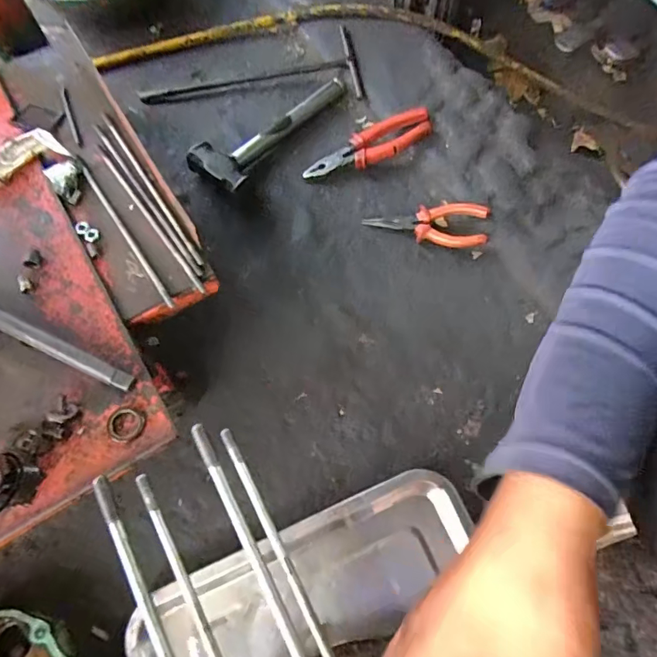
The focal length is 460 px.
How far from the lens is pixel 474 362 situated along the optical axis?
551mm

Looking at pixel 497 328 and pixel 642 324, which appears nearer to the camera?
pixel 642 324

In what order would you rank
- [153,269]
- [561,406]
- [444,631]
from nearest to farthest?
[444,631] < [561,406] < [153,269]

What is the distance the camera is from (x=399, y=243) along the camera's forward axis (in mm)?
609

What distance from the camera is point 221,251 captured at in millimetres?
586

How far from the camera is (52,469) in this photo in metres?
0.34

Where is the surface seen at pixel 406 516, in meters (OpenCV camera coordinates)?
(0.080, 0.194, 0.475)

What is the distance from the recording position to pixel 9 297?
38.9 cm

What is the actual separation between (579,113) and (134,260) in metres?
0.91

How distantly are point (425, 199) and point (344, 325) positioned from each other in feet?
0.69

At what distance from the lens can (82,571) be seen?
47.1cm

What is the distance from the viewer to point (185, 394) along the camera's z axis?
501 mm

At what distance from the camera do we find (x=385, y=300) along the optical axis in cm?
59.1

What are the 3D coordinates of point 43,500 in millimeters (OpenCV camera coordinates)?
(-206, 124, 333)

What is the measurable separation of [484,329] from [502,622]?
1.403ft

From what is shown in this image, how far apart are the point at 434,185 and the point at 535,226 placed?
0.14m

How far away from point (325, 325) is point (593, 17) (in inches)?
32.14

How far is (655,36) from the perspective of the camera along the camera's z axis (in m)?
0.81

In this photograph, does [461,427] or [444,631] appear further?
[461,427]

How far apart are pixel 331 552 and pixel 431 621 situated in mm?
285

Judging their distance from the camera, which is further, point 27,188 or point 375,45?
point 375,45

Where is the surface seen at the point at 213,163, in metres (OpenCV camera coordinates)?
(-0.152, -0.218, 0.609)

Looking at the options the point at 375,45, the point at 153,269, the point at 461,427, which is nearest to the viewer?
the point at 153,269
